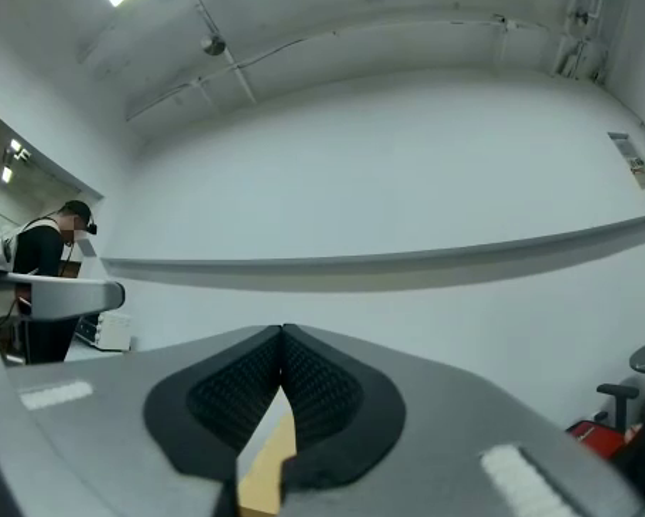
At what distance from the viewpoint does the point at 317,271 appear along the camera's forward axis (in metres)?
1.213

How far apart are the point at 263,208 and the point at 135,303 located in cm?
136.2

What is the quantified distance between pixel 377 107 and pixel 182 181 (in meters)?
1.695

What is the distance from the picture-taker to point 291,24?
1.130 meters

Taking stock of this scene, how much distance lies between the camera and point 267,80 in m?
1.468

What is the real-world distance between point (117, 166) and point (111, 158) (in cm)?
12.1

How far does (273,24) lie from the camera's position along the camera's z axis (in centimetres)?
111.0

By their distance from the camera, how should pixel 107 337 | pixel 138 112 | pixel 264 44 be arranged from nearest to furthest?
1. pixel 107 337
2. pixel 264 44
3. pixel 138 112

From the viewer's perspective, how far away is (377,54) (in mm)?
1300

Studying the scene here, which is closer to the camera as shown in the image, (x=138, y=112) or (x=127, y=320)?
(x=127, y=320)

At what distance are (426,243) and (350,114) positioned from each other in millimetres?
1074

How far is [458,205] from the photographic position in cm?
102.0

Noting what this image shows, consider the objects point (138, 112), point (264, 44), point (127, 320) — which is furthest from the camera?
point (138, 112)

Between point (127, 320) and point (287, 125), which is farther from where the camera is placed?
point (287, 125)

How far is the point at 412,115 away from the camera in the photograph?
49.24 inches

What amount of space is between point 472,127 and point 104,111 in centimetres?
351.1

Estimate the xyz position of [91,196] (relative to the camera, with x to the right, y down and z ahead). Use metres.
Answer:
(-2.482, -0.565, 1.450)

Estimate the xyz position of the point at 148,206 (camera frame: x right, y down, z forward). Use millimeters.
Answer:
(-1551, -418, 1495)

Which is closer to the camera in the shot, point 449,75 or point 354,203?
point 354,203

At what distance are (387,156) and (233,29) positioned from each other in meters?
1.738

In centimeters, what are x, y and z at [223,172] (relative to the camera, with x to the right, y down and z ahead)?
(-73.9, -64.1, 141.3)

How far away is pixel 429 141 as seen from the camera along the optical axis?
1163 millimetres

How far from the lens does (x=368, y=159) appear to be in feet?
3.954
